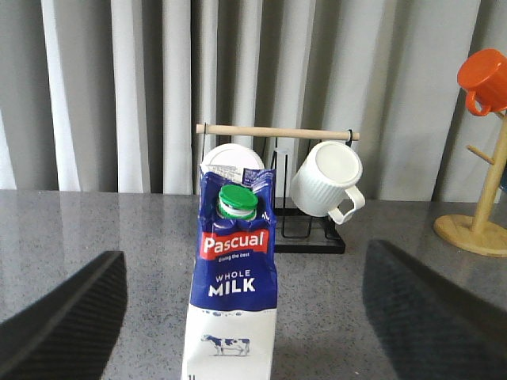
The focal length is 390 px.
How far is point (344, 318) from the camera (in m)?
0.464
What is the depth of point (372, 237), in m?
0.658
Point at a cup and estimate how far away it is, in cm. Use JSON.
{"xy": [326, 178], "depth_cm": 52.0}
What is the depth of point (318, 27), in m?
0.705
